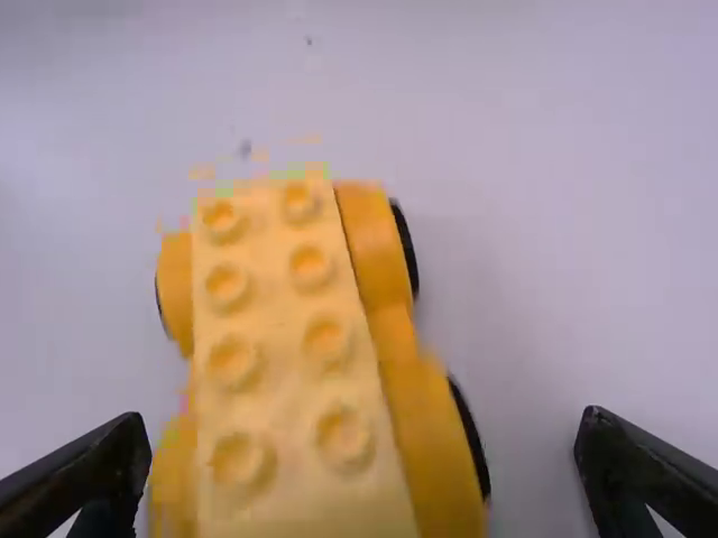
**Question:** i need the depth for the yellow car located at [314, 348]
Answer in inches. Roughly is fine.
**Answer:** Looks like 3 in.

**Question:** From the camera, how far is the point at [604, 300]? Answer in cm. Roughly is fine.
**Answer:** It's 12 cm away.

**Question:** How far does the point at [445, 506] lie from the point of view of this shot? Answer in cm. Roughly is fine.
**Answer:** Depth: 7 cm.

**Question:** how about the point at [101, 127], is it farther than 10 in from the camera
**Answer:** Nope.

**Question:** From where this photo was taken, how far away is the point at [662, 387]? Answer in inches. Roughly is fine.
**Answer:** The point at [662, 387] sits about 4 in away.

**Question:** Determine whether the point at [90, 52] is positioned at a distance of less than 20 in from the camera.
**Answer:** Yep.

